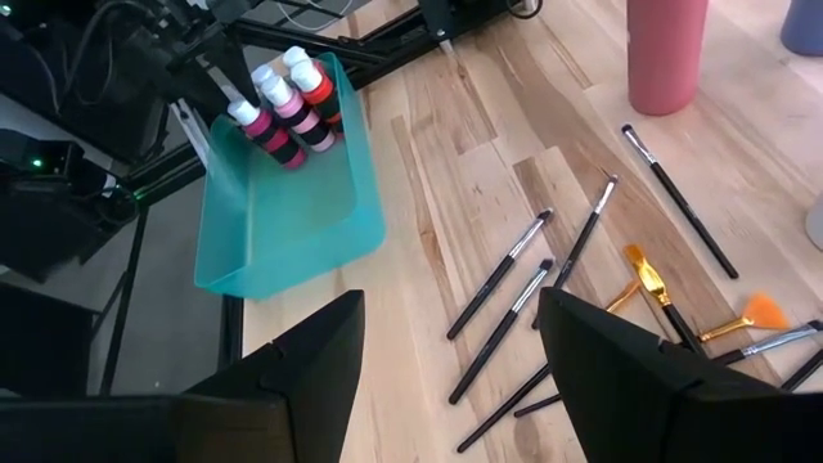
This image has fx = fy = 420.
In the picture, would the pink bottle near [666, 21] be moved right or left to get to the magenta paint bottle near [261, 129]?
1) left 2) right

1

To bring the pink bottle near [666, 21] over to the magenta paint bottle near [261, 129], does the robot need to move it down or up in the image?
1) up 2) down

2

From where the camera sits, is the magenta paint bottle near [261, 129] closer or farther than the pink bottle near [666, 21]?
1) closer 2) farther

2

